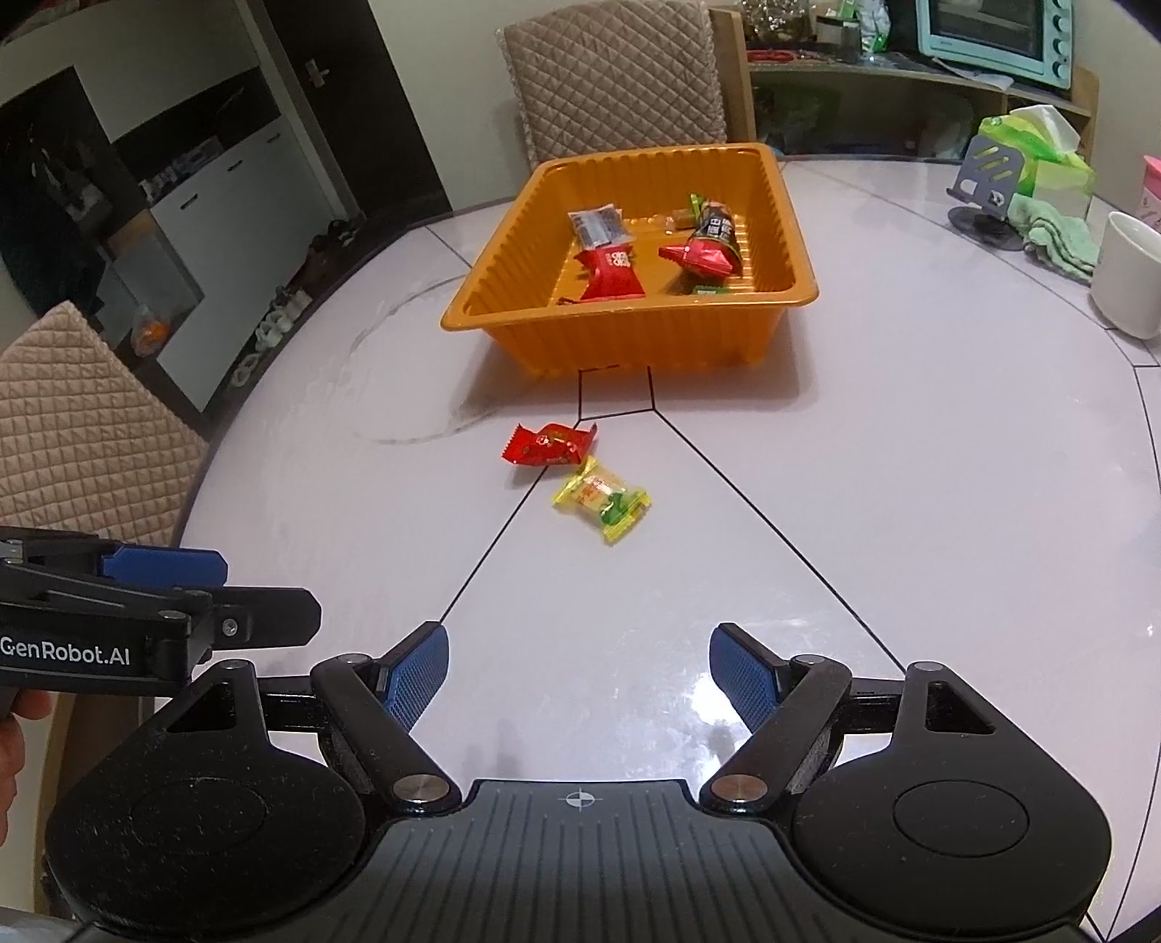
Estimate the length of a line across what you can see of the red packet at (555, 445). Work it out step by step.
Actual span ≈ 4.7 cm
Edges: (506, 443), (592, 447)
Span in pixels = √((592 - 506)² + (447 - 443)²) = 86 px
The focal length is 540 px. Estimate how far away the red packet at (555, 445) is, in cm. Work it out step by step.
Depth = focal length × actual span / span in pixels = 540 × 4.7 / 86 = 29.5 cm
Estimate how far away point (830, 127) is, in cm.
103.1
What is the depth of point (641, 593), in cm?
25.1
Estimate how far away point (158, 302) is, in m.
1.65
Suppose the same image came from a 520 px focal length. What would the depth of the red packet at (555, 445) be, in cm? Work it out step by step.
Depth = focal length × actual span / span in pixels = 520 × 4.7 / 86 = 28.4 cm
